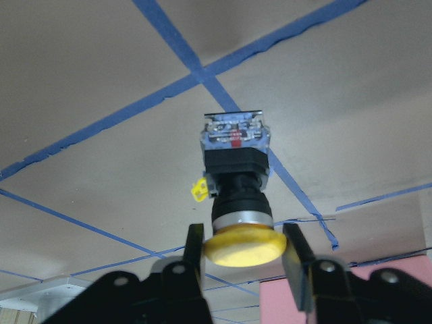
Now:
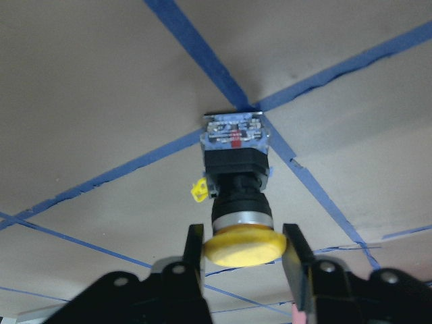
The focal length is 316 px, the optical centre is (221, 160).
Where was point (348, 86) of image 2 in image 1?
[287, 52]
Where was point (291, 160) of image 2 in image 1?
hidden
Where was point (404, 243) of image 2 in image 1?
[356, 215]
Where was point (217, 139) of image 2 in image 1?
moved
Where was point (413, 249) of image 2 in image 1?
[365, 222]
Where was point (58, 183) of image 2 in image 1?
[26, 145]
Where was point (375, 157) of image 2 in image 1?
[319, 124]
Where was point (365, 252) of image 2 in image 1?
[321, 224]
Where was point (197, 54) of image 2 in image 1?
[151, 15]
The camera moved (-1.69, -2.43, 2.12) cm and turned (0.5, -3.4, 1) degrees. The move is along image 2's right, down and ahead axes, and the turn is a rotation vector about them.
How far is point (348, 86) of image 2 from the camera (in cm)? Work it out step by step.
Same point in image 1: (287, 52)
Lens distortion: small
With the camera's turn undone = (287, 52) rotated by (-0.5, 3.4, -1) degrees = (305, 52)
Shift in x = 305 - 348 = -43 px
Pixels from centre = 305 - 221 = 84 px
Depth = (focal length · move right - pixels from centre · move ahead) / shift = (316 · (-1.69) - 84 · 2.12) / (-43) = (-534.04 - 178.08) / (-43) = -712.12 / (-43) = 16.6 cm
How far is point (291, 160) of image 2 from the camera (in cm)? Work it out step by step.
Same point in image 1: hidden, so can't triangulate
Depth by eye ≈ 21.5 cm
